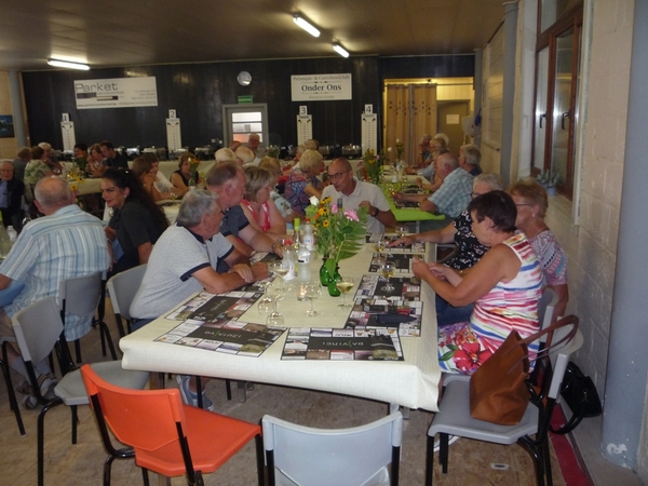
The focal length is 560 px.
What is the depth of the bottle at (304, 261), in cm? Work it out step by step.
Edges: (302, 244), (303, 281)
True span: about 18.8 cm
Span in pixels = sqrt((303 - 302)^2 + (281 - 244)^2) = 37 px
Distance from the camera = focal length * true span / span in pixels = 560 * 18.8 / 37 = 284.5 cm
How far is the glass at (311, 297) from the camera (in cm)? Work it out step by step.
Edges: (312, 281), (314, 316)
True span: about 14.7 cm
Span in pixels = sqrt((314 - 312)^2 + (316 - 281)^2) = 35 px
Distance from the camera = focal length * true span / span in pixels = 560 * 14.7 / 35 = 235.2 cm
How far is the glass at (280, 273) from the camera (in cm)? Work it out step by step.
Edges: (279, 260), (283, 291)
True span: about 15.3 cm
Span in pixels = sqrt((283 - 279)^2 + (291 - 260)^2) = 31 px
Distance from the camera = focal length * true span / span in pixels = 560 * 15.3 / 31 = 276.4 cm
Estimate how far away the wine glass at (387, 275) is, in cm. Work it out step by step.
Edges: (388, 262), (386, 291)
True span: about 14.0 cm
Span in pixels = sqrt((388 - 386)^2 + (291 - 262)^2) = 29 px
Distance from the camera = focal length * true span / span in pixels = 560 * 14.0 / 29 = 270.3 cm
